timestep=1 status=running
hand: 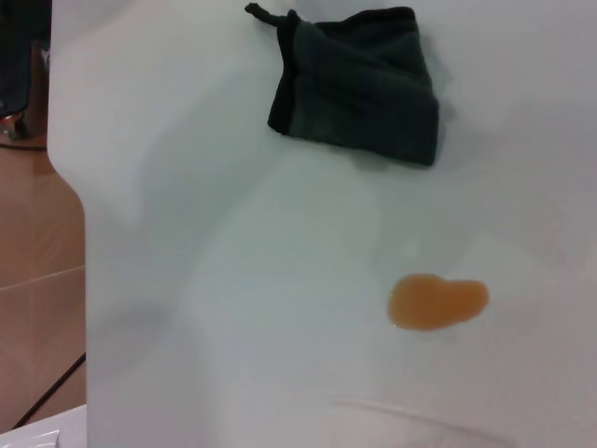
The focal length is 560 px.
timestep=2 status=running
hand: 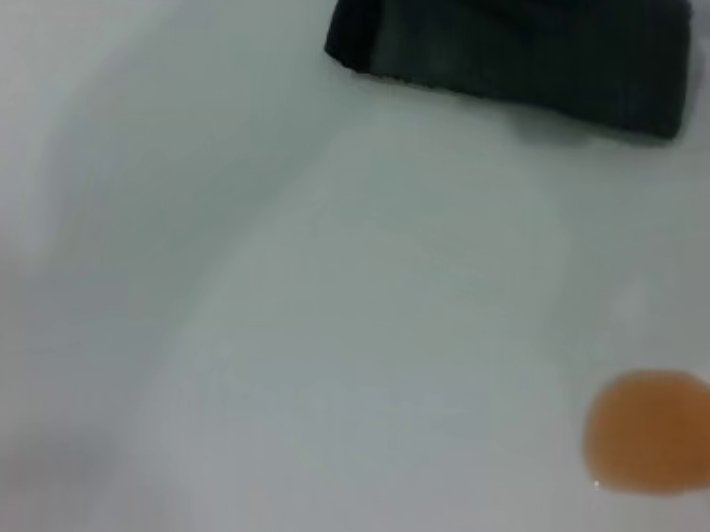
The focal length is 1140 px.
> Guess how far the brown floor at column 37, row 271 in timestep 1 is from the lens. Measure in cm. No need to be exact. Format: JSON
{"answer_cm": 127}
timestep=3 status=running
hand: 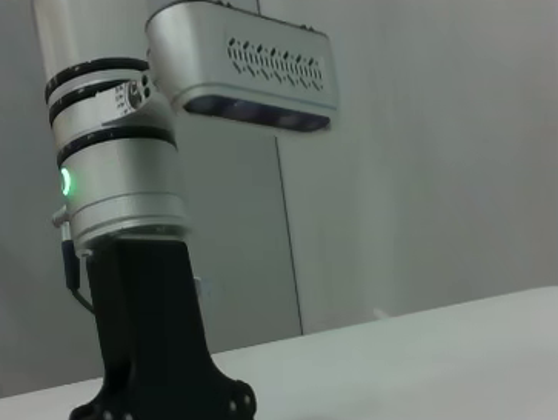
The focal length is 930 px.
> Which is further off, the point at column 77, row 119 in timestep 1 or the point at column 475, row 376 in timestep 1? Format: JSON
{"answer": "point at column 77, row 119 in timestep 1"}
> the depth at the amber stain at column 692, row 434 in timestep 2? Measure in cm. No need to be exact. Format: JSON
{"answer_cm": 27}
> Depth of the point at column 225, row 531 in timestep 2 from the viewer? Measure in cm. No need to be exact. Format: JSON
{"answer_cm": 28}
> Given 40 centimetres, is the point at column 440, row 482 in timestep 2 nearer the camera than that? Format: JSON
{"answer": true}
